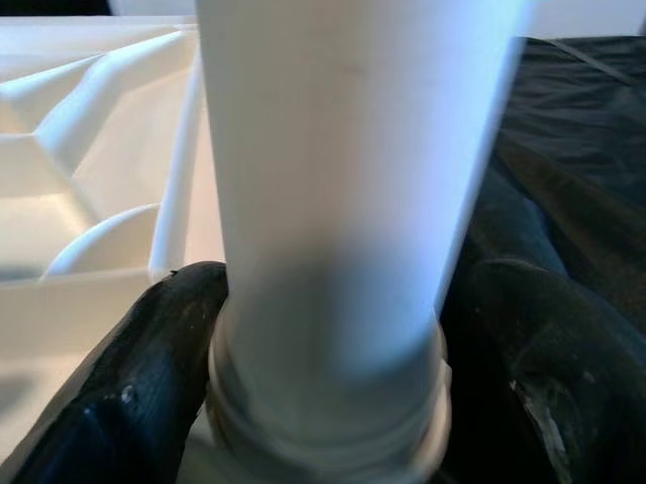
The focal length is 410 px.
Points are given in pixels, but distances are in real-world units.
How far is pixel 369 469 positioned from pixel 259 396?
0.020 meters

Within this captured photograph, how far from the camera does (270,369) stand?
0.203 ft

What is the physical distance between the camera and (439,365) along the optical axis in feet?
0.227

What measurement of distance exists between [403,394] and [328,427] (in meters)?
0.013

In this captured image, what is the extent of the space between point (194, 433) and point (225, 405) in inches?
0.41

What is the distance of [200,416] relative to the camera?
0.074 meters

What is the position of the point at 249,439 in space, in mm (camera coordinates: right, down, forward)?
(-12, 34, 67)

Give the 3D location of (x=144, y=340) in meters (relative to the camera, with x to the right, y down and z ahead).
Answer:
(-0.028, 0.016, 0.063)

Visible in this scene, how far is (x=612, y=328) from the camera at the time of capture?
0.197 ft

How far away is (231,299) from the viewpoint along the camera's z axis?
0.068m

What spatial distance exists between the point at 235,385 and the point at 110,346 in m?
0.021

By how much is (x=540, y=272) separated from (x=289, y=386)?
0.048 meters

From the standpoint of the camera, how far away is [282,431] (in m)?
0.063

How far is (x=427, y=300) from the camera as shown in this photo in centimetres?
6.1

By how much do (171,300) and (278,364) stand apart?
0.077ft

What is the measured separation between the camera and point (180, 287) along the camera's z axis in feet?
0.244

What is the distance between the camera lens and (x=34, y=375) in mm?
104

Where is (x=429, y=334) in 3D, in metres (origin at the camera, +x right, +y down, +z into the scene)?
(0.017, 0.016, 0.065)
